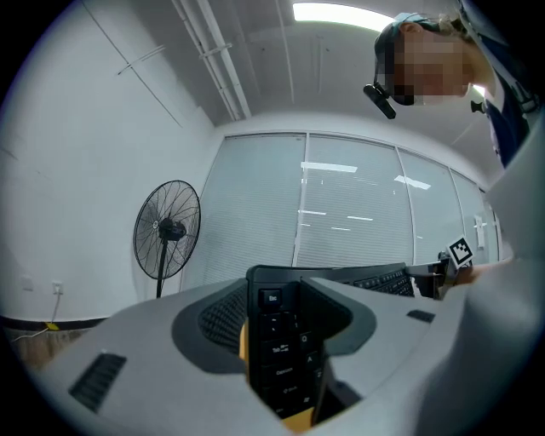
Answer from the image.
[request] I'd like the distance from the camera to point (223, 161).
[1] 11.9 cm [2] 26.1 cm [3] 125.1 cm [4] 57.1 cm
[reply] 3
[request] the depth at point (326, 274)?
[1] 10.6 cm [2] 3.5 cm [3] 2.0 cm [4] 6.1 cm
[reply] 1
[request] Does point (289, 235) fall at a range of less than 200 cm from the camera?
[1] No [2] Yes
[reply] 2
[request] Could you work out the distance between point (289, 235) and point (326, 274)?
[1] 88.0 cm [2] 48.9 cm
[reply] 1
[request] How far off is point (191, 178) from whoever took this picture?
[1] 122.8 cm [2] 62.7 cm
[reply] 1
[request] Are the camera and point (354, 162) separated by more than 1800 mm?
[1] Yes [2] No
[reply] 2
